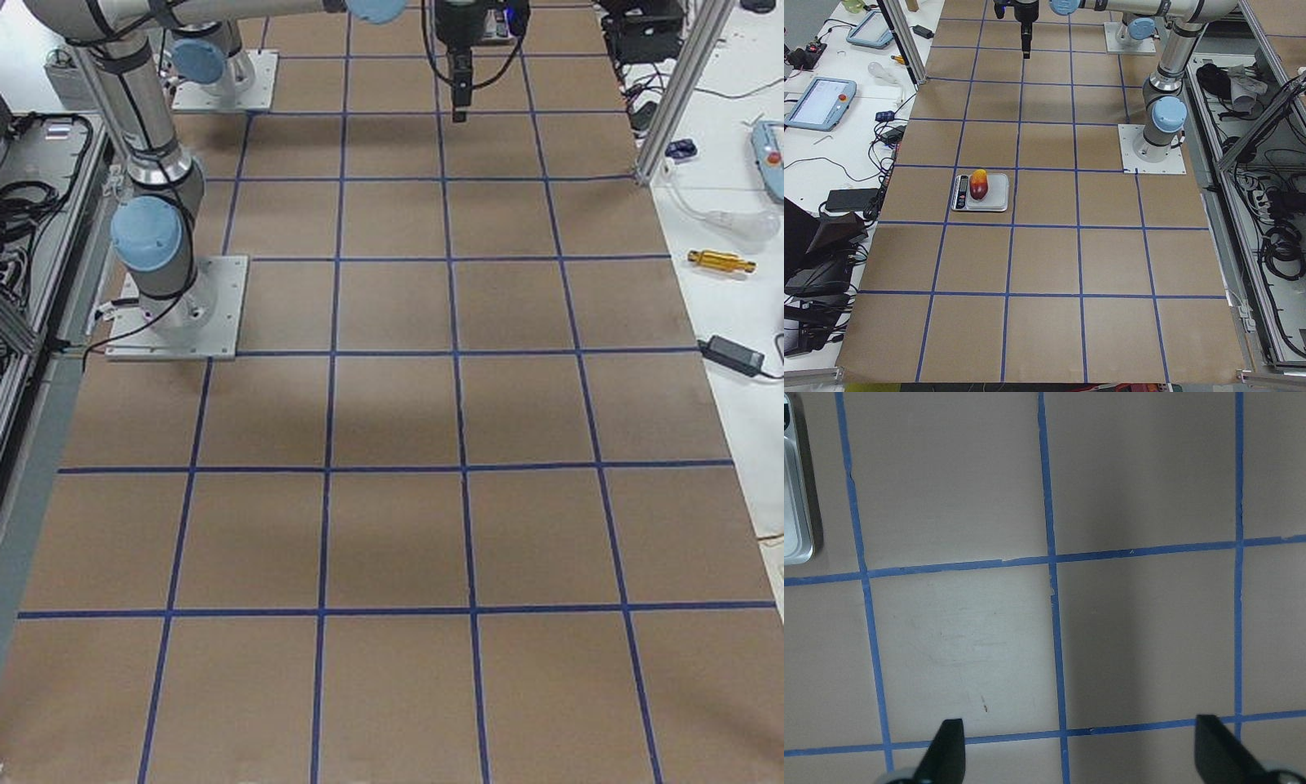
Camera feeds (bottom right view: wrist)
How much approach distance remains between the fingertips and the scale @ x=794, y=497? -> Estimated 0.290 m.
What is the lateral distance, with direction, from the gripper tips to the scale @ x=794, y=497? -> Best guess: 0.307 m to the left.
